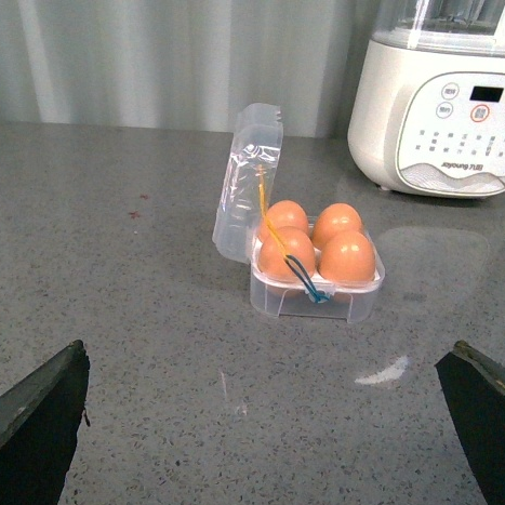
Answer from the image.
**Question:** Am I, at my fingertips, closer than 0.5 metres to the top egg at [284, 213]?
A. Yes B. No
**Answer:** A.

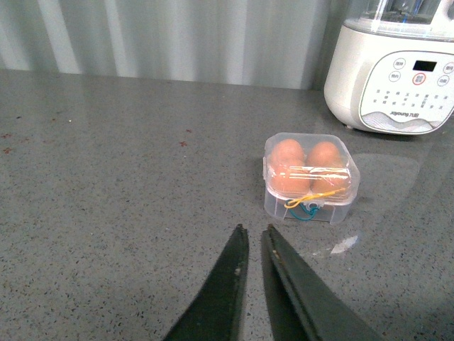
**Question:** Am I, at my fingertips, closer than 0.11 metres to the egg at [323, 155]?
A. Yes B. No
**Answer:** B.

